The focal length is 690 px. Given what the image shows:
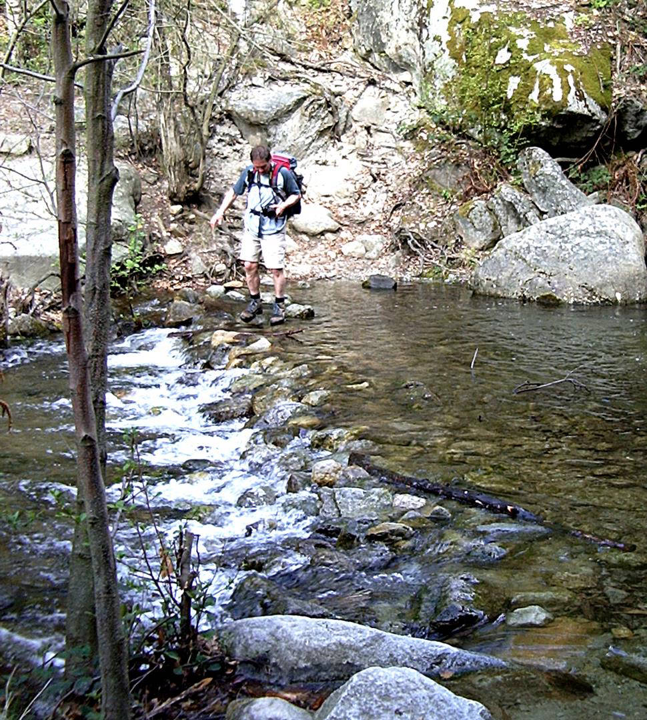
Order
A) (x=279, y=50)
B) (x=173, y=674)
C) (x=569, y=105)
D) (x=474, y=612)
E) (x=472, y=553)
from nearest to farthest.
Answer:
(x=173, y=674), (x=474, y=612), (x=472, y=553), (x=569, y=105), (x=279, y=50)

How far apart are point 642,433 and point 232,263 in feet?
24.3

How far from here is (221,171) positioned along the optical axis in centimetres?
1317

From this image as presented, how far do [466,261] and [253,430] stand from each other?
709 cm

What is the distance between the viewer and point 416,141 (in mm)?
13508

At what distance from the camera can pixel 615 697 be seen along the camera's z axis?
2178 millimetres

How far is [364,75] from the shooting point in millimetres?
14430

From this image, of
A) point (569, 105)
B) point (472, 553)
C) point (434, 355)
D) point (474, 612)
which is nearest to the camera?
point (474, 612)

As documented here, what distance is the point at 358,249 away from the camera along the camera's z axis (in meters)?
12.1

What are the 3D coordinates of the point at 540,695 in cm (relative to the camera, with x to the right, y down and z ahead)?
(69, 106, 220)

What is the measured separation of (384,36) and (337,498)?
42.6 ft

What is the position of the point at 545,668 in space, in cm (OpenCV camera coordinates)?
(75, 104, 235)

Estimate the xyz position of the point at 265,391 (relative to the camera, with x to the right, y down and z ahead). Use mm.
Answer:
(-498, 270, 5926)

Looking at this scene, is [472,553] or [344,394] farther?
[344,394]

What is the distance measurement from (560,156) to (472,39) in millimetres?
2810

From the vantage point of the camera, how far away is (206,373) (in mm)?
6762

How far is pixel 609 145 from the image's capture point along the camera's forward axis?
11867 millimetres

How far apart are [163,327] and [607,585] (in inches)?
259

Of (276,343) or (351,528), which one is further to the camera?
(276,343)

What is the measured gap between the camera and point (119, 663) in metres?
1.70

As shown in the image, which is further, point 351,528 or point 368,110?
point 368,110

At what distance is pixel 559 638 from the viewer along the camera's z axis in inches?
99.9

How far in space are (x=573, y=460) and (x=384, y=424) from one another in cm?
134
